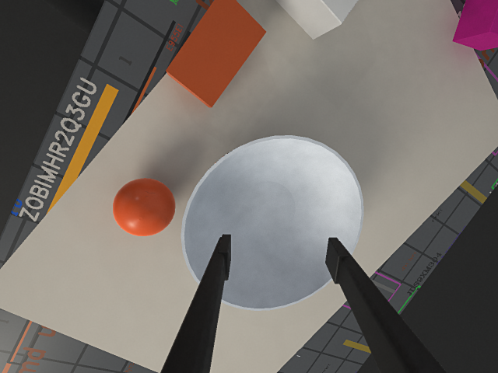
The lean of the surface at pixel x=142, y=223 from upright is 79 deg.
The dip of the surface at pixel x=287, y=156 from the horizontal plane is 40 deg.
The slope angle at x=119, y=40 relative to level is 0 deg.
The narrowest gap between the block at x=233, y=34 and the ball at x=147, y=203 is 9cm.
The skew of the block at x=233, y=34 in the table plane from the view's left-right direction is 52 deg.
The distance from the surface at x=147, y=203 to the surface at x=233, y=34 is 16cm.
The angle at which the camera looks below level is 68 deg.
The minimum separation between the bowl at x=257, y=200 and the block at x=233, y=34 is 4cm.
